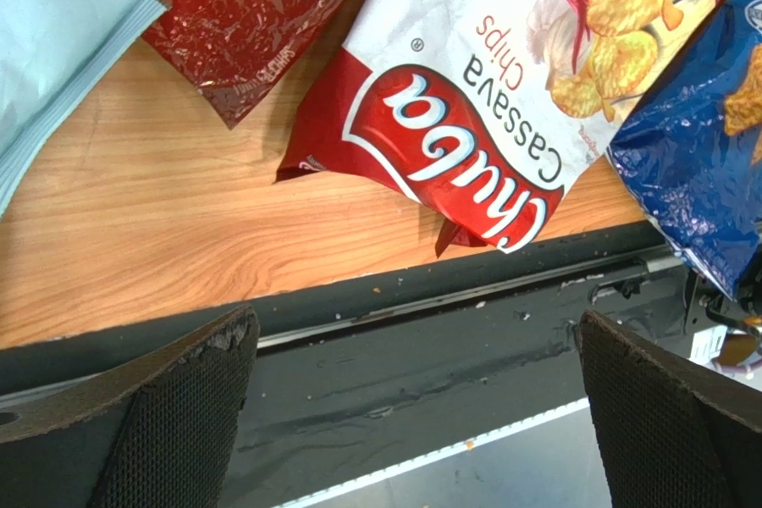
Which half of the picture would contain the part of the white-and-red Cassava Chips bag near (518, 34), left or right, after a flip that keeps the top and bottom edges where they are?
Left
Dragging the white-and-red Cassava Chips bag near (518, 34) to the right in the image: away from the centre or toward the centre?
Away from the centre
